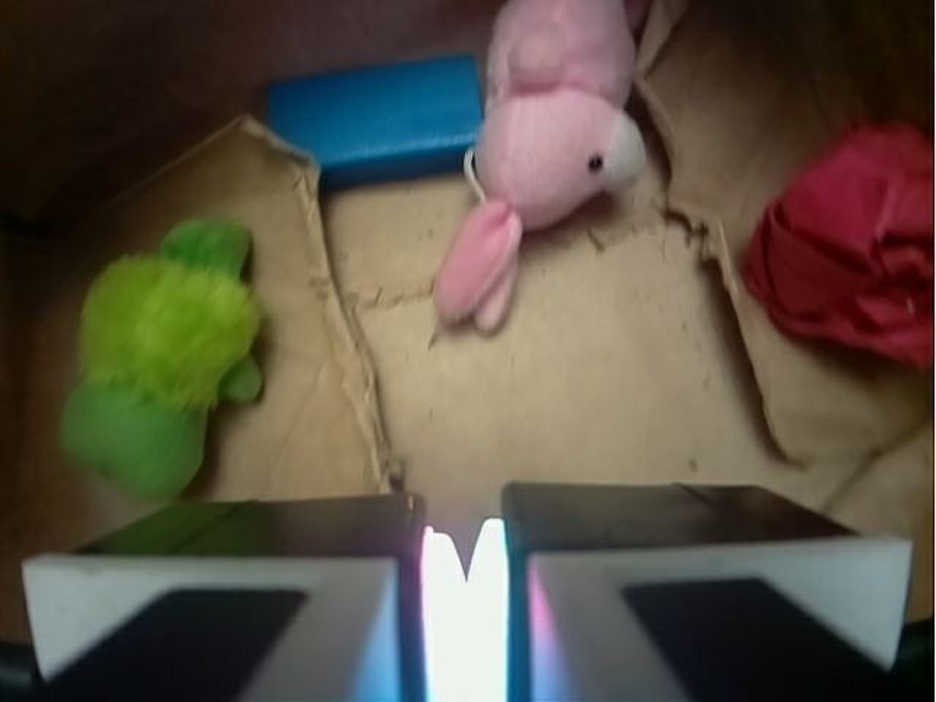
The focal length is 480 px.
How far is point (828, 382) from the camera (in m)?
0.114
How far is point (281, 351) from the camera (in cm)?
13.5
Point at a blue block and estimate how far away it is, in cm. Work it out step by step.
Position in the image: (388, 123)
Endpoints: (370, 69), (385, 181)
Apparent size = √((385 − 370)² + (181 − 69)²) = 113 px
Real size ≈ 3.1 cm
Depth = focal length × real size ÷ apparent size = 480 × 3.1 ÷ 113 = 13.2 cm
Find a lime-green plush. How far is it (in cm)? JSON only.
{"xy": [170, 321], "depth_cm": 10.6}
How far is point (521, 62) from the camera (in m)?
0.099
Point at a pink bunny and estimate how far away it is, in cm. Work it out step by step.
Position in the image: (560, 142)
Endpoints: (476, 145), (632, 181)
Apparent size = √((632 − 476)² + (181 − 145)²) = 160 px
Real size ≈ 3.8 cm
Depth = focal length × real size ÷ apparent size = 480 × 3.8 ÷ 160 = 11.4 cm
